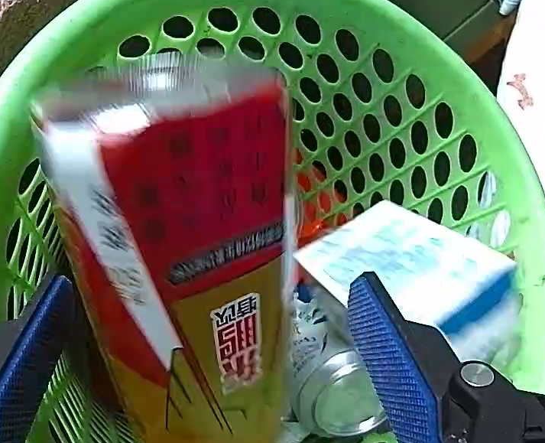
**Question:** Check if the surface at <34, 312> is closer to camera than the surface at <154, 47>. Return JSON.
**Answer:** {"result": true}

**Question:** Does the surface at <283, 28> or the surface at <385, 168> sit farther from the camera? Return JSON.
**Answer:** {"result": "surface at <385, 168>"}

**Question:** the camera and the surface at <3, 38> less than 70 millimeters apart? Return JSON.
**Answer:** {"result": false}

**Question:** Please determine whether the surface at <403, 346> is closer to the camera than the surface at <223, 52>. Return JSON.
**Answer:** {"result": true}

